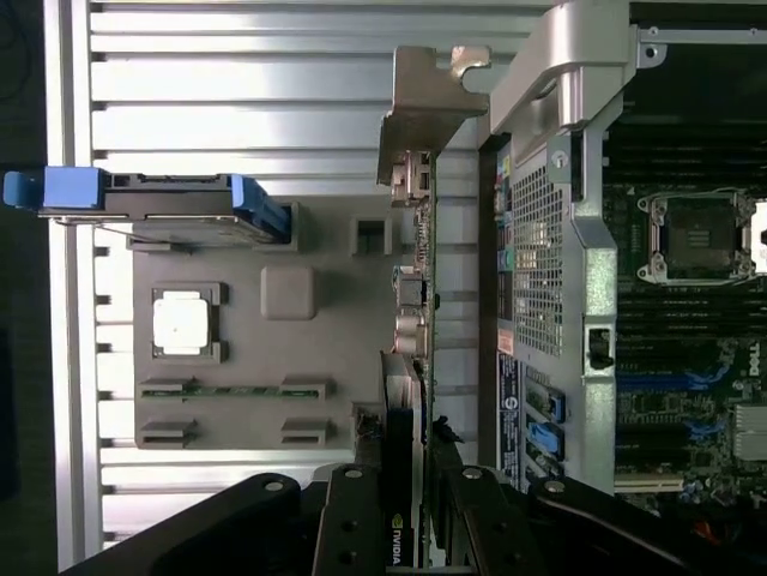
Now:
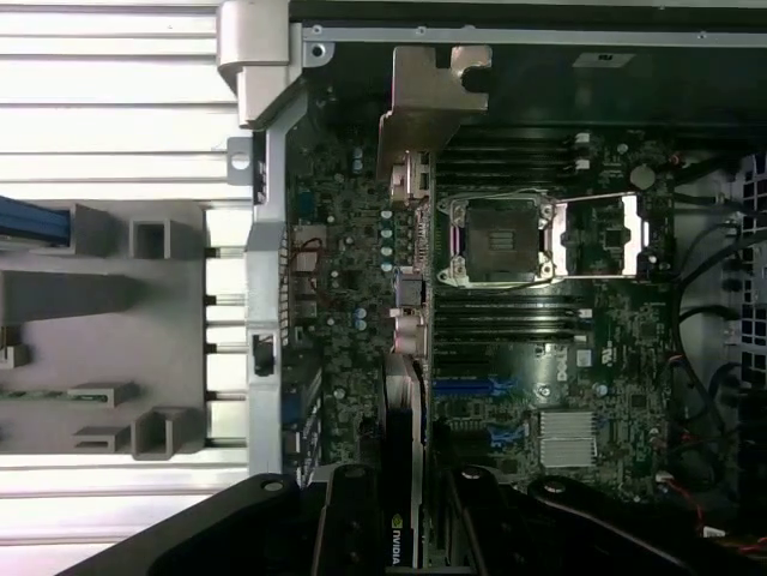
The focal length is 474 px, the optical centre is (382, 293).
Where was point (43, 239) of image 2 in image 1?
[276, 235]
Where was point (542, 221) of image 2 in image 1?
[739, 219]
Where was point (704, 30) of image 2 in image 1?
out of view
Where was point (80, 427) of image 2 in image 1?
[283, 422]
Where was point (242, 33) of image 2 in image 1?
[583, 34]
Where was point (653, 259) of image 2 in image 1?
out of view
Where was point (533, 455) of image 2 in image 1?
[726, 448]
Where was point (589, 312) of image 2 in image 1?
out of view
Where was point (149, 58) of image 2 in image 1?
[346, 56]
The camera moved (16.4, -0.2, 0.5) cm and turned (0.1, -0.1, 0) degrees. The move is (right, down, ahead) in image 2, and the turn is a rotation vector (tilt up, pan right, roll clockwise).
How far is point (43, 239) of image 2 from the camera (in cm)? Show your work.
Same point in image 1: (276, 235)
Lens distortion: small
Without the rotation = (276, 235) rotated by (-0.1, 0.1, 0) degrees = (277, 236)
Disparity in x = 277 − 43 = 234 px
Pixels from centre = 277 − 382 = -105 px
Depth = (focal length × move right − pixels from centre × move ahead) ÷ disparity = (474 × 16.4 − (-105) × 0.5) ÷ 234 = (7773.6 − (-52.5)) ÷ 234 = 7826.1 ÷ 234 = 33.4 cm
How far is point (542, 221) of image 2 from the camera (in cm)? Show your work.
Same point in image 1: (739, 219)
Lens distortion: small
Without the rotation = (739, 219) rotated by (-0.1, 0.1, 0) degrees = (740, 220)
Disparity in x = 740 − 542 = 198 px
Pixels from centre = 740 − 382 = 358 px
Depth = (focal length × move right − pixels from centre × move ahead) ÷ disparity = (474 × 16.4 − 358 × 0.5) ÷ 198 = (7773.6 − 179) ÷ 198 = 7594.6 ÷ 198 = 38.4 cm
